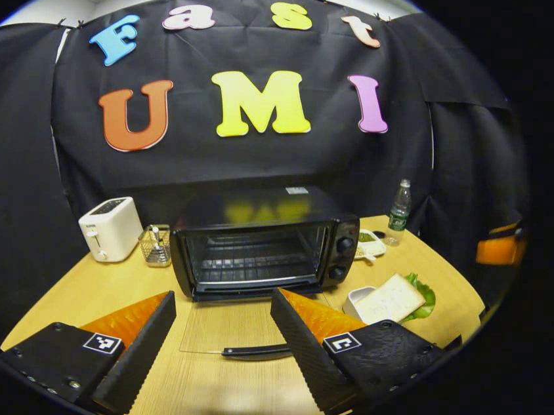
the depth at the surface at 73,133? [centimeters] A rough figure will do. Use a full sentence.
The surface at 73,133 is at a depth of 49 cm.
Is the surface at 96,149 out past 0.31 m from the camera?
yes
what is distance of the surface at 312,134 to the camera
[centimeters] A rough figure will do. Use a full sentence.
The surface at 312,134 has a depth from the camera of 74 cm.
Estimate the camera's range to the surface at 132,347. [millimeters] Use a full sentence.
The surface at 132,347 appears at a camera distance of 56 mm.
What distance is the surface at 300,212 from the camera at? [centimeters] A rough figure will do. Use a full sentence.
From the viewpoint of this photo, the surface at 300,212 is 38 cm away.
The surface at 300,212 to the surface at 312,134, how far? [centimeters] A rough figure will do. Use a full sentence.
The direct distance between the surface at 300,212 and the surface at 312,134 works out to 49 cm.
